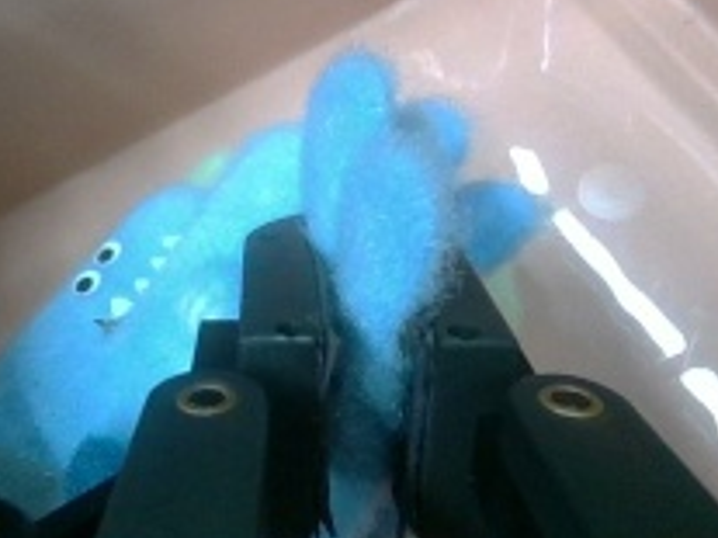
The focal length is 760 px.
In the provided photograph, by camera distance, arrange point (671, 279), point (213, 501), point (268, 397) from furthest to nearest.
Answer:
point (671, 279), point (268, 397), point (213, 501)

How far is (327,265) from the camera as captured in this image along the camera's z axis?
0.312ft

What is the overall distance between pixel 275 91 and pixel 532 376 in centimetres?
16.1

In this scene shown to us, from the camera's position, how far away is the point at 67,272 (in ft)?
0.673

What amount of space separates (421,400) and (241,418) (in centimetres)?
2.2

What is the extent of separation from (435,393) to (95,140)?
162 mm

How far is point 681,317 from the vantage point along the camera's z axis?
0.594 ft

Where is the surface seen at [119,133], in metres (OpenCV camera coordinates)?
(-0.070, -0.039, 0.212)

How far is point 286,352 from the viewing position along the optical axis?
0.077 m

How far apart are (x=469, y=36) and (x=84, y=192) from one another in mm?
120

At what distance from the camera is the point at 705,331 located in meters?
0.179

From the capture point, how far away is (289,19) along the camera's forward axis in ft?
0.690

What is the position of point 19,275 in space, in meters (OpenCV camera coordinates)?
(-0.097, 0.002, 0.206)

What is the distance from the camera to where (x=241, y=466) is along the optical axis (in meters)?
0.062

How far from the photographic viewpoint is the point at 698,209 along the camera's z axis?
19.1cm

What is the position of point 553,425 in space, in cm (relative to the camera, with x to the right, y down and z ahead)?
(1.7, 1.4, 6.9)

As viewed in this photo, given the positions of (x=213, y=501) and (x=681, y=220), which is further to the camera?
(x=681, y=220)

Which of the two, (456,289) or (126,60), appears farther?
(126,60)

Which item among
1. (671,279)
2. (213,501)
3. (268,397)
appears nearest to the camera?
(213,501)

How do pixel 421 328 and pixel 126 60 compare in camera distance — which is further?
pixel 126 60

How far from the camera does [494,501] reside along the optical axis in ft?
0.246
